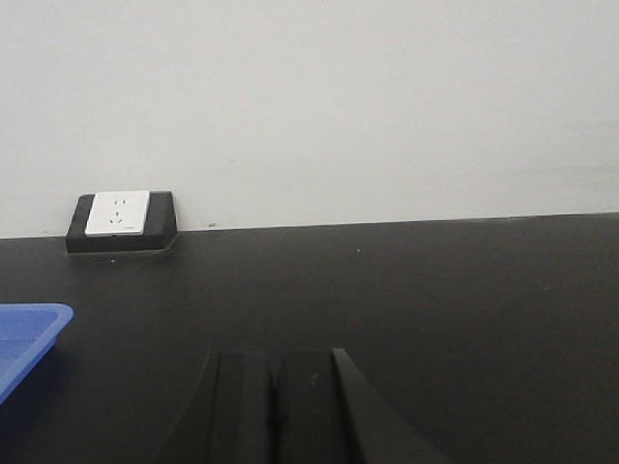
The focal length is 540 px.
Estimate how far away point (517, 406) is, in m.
0.41
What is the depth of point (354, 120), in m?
0.82
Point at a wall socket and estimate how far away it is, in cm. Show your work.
Location: (119, 214)
Edges: (89, 213), (146, 213)
Size in pixels = 146 - 89 = 57 px
True size ≈ 8.8 cm
Depth = focal length · true size / size in pixels = 540 · 8.8 / 57 = 83.4 cm
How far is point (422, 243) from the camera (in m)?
0.75
